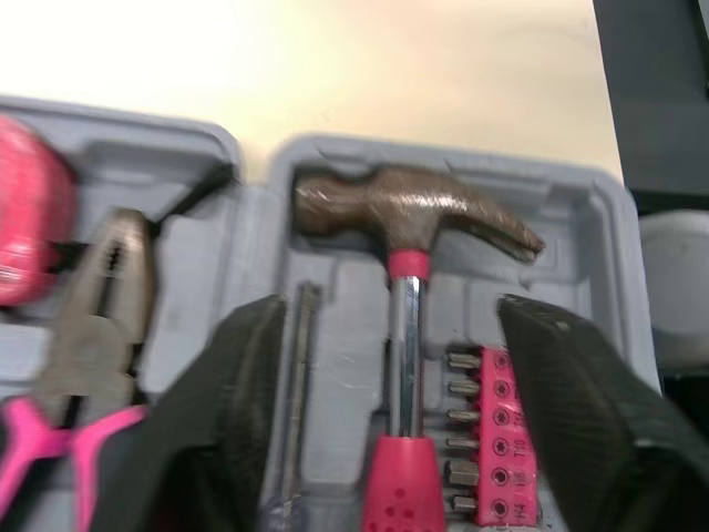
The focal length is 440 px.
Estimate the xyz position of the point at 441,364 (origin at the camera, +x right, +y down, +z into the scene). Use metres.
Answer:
(0.025, 0.029, 0.130)

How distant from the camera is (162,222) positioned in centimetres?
13.4

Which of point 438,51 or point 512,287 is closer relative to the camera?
point 512,287

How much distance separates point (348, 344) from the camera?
0.406 feet

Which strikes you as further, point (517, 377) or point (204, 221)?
point (204, 221)

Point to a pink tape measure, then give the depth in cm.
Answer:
[24, 227], 12.1 cm

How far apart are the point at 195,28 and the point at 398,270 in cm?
13.4

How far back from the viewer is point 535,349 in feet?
0.289

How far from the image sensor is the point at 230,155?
5.27 inches

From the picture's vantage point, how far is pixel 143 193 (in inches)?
5.77

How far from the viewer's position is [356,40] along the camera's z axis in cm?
18.0

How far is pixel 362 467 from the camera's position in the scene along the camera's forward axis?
11.8 centimetres

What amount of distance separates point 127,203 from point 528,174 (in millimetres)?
132

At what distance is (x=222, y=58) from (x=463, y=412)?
158 mm

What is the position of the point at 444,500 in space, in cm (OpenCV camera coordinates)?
(2.4, 6.4, 11.9)

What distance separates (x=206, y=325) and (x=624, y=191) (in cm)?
13.6

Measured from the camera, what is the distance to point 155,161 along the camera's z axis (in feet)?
0.467

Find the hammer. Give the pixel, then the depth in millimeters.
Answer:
(409, 215), 134 millimeters
